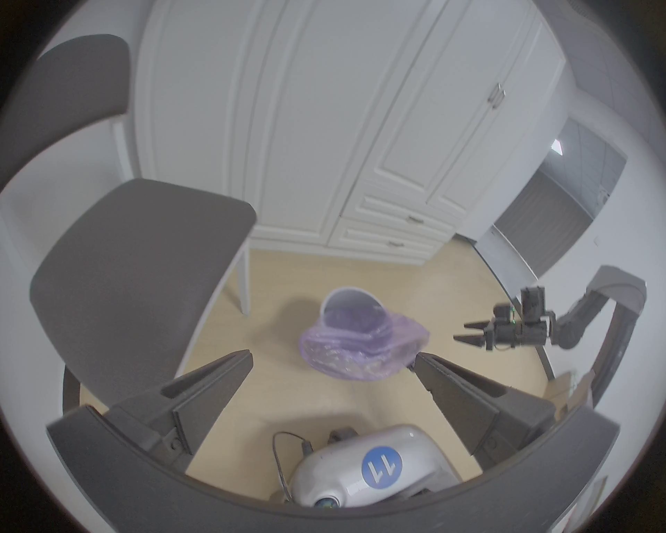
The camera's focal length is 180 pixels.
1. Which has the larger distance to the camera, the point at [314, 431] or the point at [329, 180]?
the point at [329, 180]
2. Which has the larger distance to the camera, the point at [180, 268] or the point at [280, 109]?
the point at [280, 109]
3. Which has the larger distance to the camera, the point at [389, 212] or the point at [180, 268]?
the point at [389, 212]
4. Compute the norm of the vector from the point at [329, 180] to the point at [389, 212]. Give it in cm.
roughly 33.4 centimeters
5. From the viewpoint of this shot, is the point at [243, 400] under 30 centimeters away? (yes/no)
no
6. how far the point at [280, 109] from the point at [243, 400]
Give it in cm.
roughly 86.9 centimeters
